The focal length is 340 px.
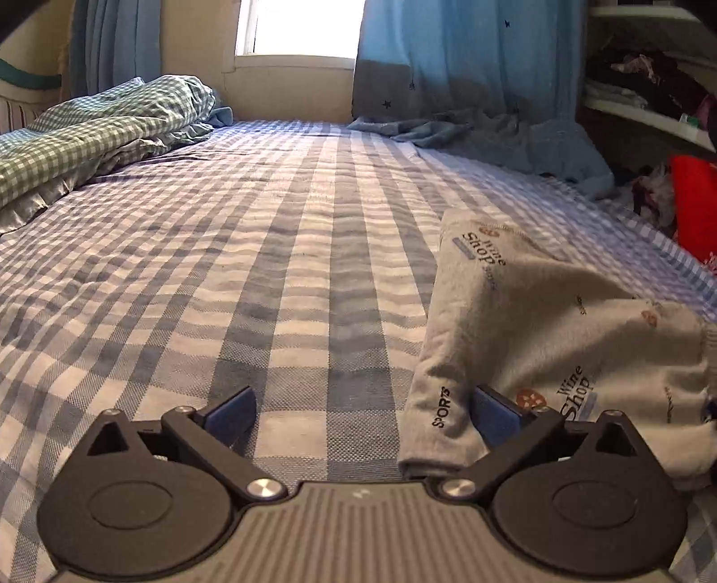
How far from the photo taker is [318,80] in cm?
103.8

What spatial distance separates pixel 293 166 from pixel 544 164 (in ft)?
2.82

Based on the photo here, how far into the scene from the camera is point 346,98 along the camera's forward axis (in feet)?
3.55

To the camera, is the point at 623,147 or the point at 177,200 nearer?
the point at 177,200

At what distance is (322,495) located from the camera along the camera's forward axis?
59 mm

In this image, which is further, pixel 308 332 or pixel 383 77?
pixel 383 77

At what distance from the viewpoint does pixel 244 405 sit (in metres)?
0.13

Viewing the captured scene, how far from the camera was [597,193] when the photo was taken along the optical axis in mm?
743

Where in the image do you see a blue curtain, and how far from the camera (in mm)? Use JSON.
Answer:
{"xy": [466, 58], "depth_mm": 1000}

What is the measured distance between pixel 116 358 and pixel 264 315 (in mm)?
97

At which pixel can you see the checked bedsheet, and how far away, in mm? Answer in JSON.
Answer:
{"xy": [223, 268], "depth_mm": 236}

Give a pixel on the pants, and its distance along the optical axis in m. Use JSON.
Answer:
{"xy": [537, 323], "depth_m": 0.177}

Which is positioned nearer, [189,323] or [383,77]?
[189,323]

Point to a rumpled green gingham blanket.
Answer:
(98, 130)

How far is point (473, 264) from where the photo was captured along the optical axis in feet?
0.61

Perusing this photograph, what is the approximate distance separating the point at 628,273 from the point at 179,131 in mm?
972

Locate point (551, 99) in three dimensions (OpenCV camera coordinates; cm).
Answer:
(78.4, -87.5, 101.2)

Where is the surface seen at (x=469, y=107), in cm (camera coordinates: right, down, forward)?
(42.7, -81.8, 111.4)

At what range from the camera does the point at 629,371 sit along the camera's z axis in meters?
0.16

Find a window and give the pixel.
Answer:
(304, 27)

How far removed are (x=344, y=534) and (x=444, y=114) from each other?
1.28m

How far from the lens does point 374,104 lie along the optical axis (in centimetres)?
111.1
